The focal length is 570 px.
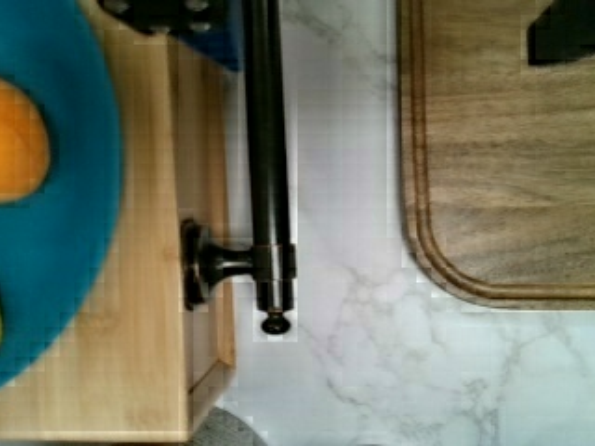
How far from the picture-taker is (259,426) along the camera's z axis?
398mm

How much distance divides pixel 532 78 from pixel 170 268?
0.831ft

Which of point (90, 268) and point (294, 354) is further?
point (294, 354)

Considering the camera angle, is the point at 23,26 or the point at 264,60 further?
the point at 264,60

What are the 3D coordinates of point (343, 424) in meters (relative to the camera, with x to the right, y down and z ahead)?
(0.031, 0.137, 0.393)

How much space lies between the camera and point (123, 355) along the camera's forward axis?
0.27 metres

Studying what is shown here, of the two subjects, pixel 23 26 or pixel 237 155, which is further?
pixel 237 155

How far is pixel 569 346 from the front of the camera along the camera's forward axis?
381 mm

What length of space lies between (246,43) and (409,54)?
4.74 inches

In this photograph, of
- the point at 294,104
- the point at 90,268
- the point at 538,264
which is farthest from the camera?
the point at 294,104

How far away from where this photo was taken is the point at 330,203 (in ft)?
1.29

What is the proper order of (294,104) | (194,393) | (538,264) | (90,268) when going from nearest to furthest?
(90,268), (194,393), (538,264), (294,104)

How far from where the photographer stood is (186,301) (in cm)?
28.6

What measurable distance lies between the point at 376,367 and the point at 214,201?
15.6 cm

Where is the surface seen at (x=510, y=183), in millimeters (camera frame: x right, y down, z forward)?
(133, -25, 367)

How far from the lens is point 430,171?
37.1 centimetres

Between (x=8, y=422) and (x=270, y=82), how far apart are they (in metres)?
0.22

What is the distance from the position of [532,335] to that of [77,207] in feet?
0.96

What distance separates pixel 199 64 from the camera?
0.35 meters

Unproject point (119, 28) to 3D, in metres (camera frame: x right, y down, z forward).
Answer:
(-0.085, -0.093, 0.271)

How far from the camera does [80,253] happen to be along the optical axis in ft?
0.84

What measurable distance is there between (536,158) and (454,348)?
13.2cm

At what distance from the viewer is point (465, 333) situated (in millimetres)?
386
